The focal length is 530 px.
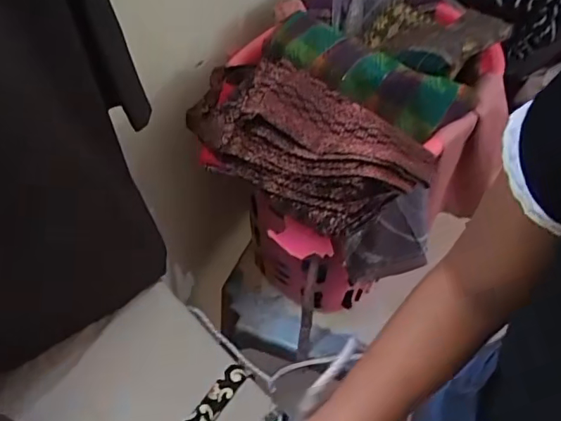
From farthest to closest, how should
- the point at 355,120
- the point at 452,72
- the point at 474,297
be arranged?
1. the point at 452,72
2. the point at 355,120
3. the point at 474,297

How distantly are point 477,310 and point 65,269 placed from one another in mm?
455

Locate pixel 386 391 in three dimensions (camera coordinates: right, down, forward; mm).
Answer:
(79, 136, 400)

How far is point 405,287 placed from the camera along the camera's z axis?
3.253 ft

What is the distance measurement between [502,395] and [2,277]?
533mm

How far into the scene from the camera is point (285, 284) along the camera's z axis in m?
1.017

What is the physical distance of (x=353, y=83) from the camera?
0.716 metres

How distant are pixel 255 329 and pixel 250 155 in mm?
504

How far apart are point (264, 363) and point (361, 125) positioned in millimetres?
523

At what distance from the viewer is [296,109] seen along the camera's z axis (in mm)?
635

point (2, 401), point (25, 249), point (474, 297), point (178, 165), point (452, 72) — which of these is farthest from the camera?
point (178, 165)

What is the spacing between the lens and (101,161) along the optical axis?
0.531 m

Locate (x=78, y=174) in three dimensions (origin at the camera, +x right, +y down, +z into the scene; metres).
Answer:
(-0.203, -0.036, 0.535)

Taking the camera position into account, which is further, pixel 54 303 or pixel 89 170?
pixel 54 303

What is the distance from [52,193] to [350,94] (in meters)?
0.391

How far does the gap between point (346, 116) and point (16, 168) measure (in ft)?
1.227

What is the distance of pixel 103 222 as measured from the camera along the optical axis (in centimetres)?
59.2

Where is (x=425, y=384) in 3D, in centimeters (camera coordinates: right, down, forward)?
(10.9, 13.1, 40.1)

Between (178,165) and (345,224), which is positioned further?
(178,165)

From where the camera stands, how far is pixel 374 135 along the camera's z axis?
63.8cm

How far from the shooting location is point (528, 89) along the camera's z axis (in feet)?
3.401

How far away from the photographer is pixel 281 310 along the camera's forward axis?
1038 mm

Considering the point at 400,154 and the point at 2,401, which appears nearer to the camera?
the point at 2,401
